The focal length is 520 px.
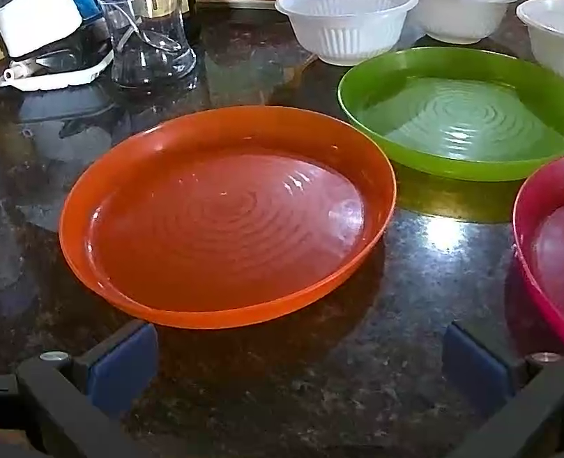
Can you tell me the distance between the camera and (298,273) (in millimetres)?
254

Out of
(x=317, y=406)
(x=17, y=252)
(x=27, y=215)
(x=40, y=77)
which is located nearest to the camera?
(x=317, y=406)

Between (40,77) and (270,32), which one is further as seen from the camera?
(270,32)

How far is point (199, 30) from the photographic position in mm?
542

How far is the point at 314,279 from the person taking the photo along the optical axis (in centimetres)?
25.0

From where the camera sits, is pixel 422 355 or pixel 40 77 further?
pixel 40 77

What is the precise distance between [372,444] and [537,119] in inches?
11.08

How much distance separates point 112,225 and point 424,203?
0.18m

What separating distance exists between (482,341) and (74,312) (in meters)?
0.21

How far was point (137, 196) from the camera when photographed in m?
0.32

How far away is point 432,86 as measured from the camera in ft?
1.31

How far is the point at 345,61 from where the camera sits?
1.444 ft

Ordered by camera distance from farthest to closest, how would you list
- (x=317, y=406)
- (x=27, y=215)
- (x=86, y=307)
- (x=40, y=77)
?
1. (x=40, y=77)
2. (x=27, y=215)
3. (x=86, y=307)
4. (x=317, y=406)

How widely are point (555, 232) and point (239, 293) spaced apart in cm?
17.1

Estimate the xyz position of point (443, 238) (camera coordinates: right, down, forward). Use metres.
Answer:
(0.085, 0.005, 0.267)

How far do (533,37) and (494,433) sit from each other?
404 mm

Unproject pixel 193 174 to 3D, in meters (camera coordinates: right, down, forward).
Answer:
(-0.057, -0.035, 0.329)

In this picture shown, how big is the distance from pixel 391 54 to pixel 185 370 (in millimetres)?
316

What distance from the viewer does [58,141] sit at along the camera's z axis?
0.40 meters

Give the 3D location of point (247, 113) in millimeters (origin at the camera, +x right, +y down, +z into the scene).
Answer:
(-24, -79, 352)

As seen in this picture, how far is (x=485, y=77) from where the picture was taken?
405 millimetres

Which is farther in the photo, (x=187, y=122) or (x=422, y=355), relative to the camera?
(x=187, y=122)

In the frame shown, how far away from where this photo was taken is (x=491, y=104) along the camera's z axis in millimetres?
372
